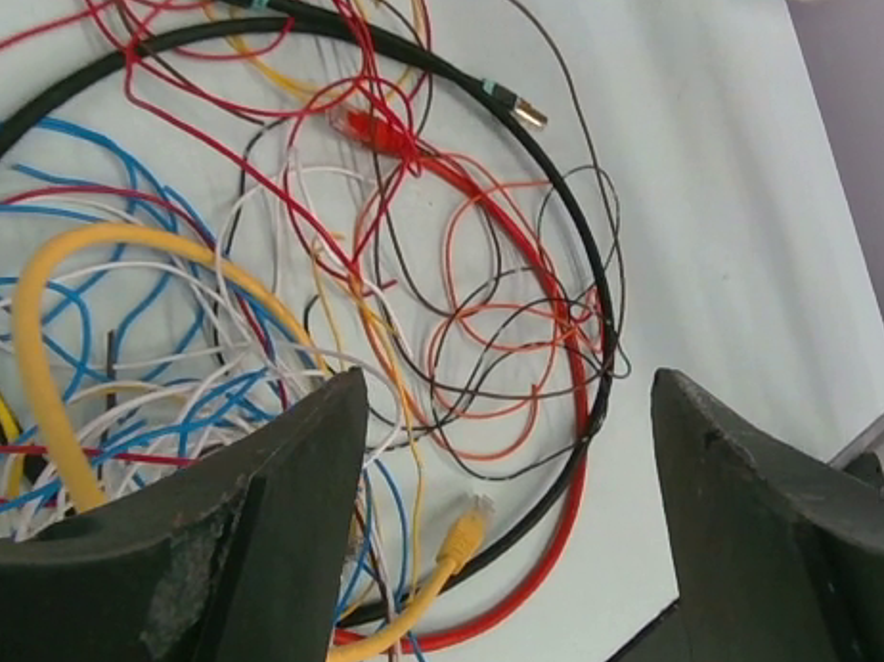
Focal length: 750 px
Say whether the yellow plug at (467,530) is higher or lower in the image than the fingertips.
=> lower
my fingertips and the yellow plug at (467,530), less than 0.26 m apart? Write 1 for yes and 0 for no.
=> 1
